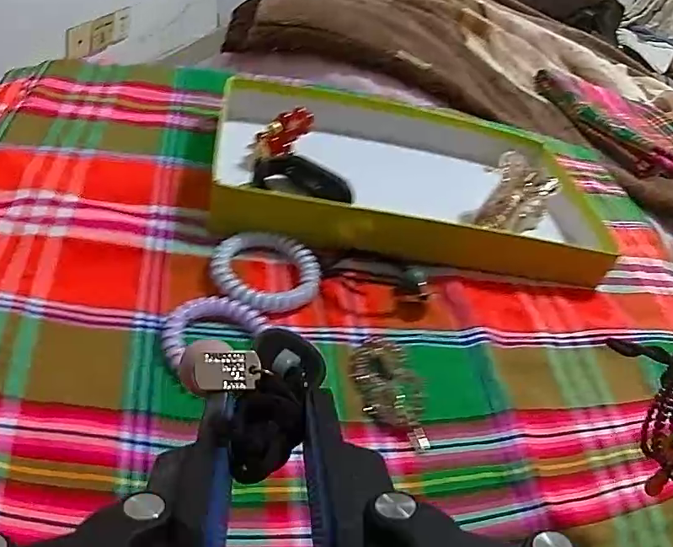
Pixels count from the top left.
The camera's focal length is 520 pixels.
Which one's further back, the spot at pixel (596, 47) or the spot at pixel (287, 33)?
the spot at pixel (596, 47)
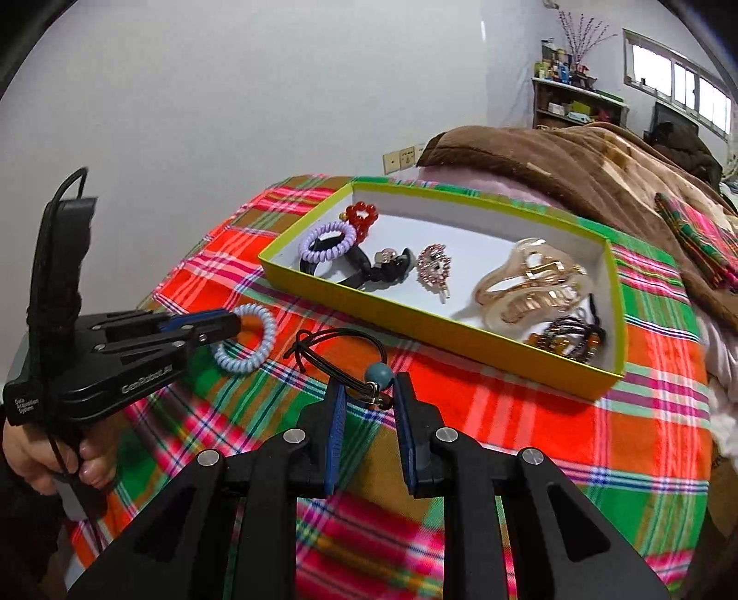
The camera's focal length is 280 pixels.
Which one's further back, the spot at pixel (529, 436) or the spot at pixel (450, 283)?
the spot at pixel (450, 283)
